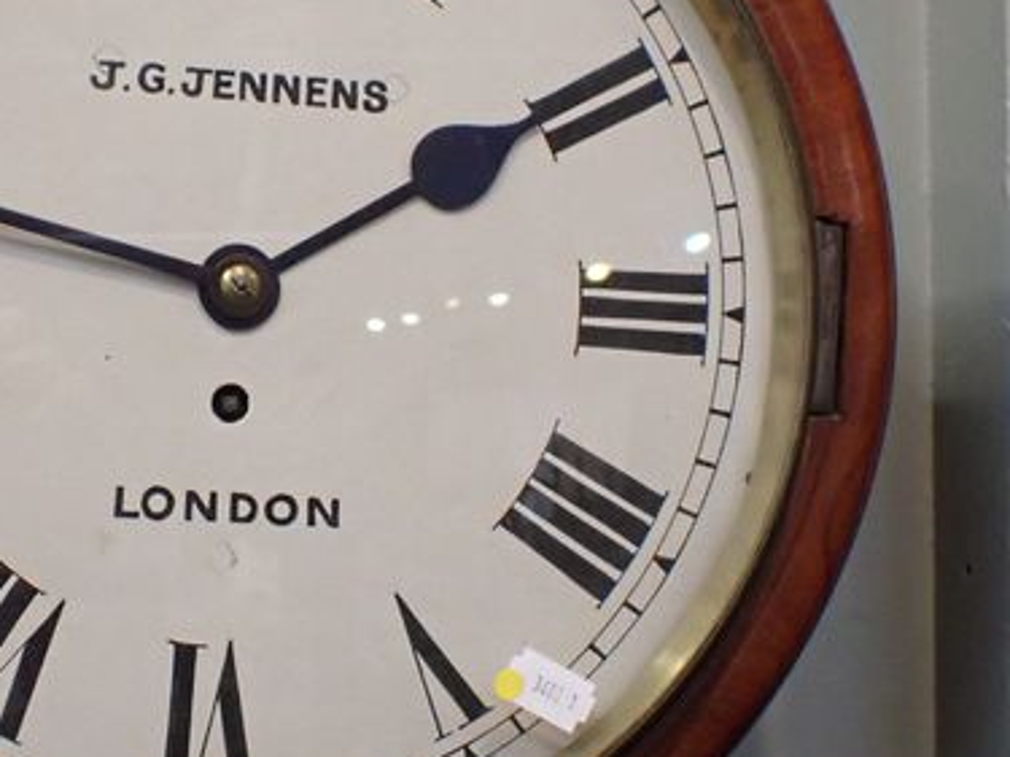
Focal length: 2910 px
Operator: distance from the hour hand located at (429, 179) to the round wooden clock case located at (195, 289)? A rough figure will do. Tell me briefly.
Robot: roughly 72 mm
